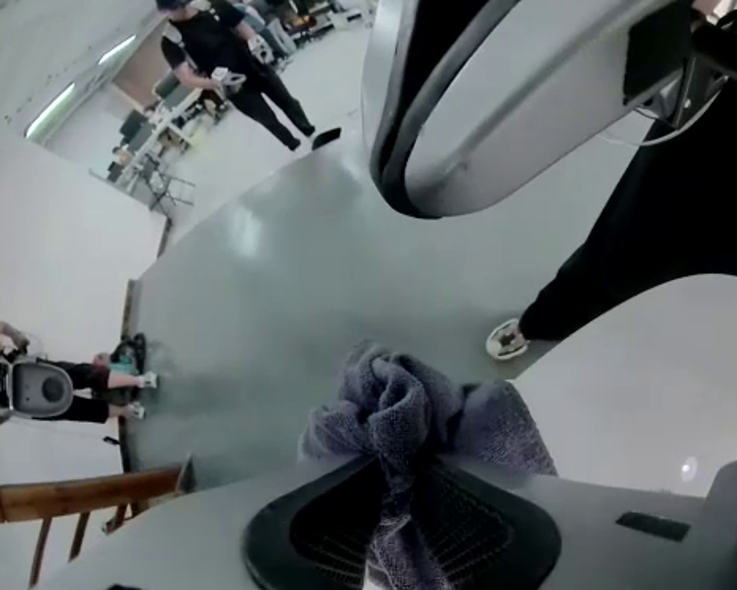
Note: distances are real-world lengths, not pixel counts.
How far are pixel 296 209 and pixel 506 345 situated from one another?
1.311 m

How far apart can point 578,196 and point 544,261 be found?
391 mm

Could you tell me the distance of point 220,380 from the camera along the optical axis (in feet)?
3.963

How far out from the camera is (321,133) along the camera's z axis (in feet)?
5.313

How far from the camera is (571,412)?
0.479 meters

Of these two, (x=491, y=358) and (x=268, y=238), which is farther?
(x=268, y=238)

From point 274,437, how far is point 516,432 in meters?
1.184

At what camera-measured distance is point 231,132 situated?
2.912 m

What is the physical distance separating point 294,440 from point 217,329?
84.1 cm

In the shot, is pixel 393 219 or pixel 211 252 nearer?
pixel 393 219

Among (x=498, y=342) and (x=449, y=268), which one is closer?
(x=498, y=342)

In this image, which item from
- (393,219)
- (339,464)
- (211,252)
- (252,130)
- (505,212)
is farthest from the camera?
(252,130)

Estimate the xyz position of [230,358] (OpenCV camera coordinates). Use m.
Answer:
(-0.782, 0.332, 1.228)

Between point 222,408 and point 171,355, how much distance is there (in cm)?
74.1

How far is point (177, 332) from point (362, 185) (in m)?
1.608

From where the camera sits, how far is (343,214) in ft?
4.060

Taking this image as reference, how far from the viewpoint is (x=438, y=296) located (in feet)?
2.953

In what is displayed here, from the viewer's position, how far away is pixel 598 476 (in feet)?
1.206

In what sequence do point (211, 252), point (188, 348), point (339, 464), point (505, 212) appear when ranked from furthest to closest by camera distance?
point (211, 252)
point (188, 348)
point (505, 212)
point (339, 464)

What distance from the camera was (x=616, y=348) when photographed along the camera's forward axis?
1.596 feet

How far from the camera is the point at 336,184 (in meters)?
1.346

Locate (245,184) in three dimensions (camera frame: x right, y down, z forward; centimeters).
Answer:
(-118.8, -109.5, 218.1)

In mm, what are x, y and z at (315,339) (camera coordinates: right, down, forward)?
(-239, 194, 1053)
